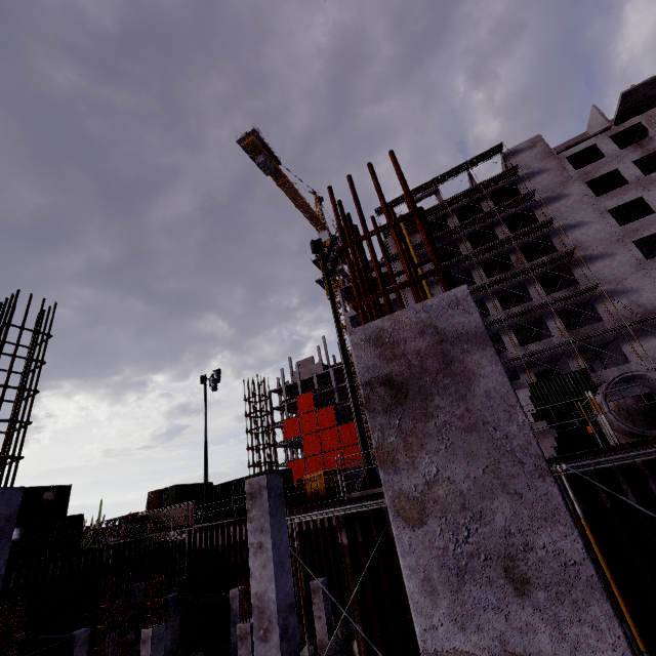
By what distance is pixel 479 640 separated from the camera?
41.6 inches

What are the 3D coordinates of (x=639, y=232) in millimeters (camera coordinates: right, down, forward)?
(28290, -8715, 29828)

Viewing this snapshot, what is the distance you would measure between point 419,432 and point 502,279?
36.4 m

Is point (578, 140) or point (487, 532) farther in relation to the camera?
point (578, 140)

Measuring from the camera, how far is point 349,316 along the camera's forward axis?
136ft

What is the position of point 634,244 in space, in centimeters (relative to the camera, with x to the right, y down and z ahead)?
(2934, -798, 3134)

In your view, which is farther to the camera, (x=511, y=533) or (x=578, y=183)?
(x=578, y=183)

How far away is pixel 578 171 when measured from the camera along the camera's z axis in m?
34.2

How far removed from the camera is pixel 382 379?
150 cm

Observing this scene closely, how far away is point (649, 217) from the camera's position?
97.9ft

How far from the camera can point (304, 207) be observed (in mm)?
59375

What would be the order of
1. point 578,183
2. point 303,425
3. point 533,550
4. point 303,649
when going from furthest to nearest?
point 303,425 → point 578,183 → point 303,649 → point 533,550

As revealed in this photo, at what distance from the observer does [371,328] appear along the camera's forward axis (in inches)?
63.8

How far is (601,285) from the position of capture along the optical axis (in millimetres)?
29828

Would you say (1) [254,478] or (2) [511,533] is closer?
(2) [511,533]

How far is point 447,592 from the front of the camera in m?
1.13

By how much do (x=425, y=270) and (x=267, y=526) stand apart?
3591 cm

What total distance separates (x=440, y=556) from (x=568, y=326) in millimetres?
44074

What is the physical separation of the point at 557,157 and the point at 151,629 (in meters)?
49.8

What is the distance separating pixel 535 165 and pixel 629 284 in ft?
54.5

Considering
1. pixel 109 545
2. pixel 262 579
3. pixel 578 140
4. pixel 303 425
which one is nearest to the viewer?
pixel 262 579

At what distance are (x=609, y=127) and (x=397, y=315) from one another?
54.3m

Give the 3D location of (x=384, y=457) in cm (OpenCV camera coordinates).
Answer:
(24, 55, 138)
